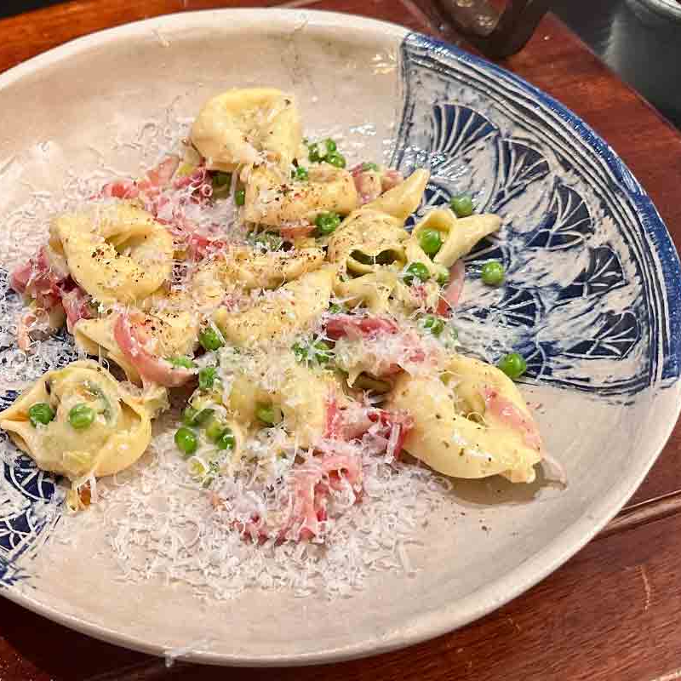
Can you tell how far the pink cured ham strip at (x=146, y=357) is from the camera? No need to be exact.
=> 40 centimetres
